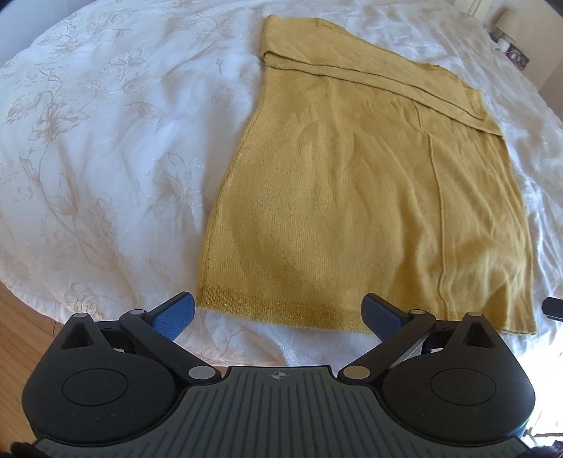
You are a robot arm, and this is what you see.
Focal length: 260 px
Query: Between the point at x=328, y=445 and the point at x=279, y=45, how far is it (centimeters)?
Result: Straight line: 39.4 centimeters.
Query: Tell me: the point at x=401, y=98 or the yellow sweater at x=352, y=197, which is nearer the camera?
Result: The yellow sweater at x=352, y=197 is closer to the camera.
Query: Compute the norm of the vector from the point at x=426, y=162 to the yellow sweater at x=352, y=197. Report lengths in centimeters.
Result: 10.9 centimeters
Query: What's the depth to the point at x=422, y=78 (centimeters)?
Result: Roughly 31.5 centimeters from the viewpoint.
Query: From where this photo was taken, how far away is the point at x=150, y=294 (centimeters)?
Result: The point at x=150, y=294 sits about 16.7 centimeters away.
Query: Which would the camera see as farther away: the point at x=279, y=45 or the point at x=426, y=162?
Result: The point at x=279, y=45 sits farther back.
Query: For this image, determine the depth of the point at x=153, y=392. Report lengths in centimeters.
Result: Around 5.0 centimeters.
Query: How far does the point at x=328, y=445 lie from the point of view of this shot (centimeters)?
Result: Maybe 3.9 centimeters.
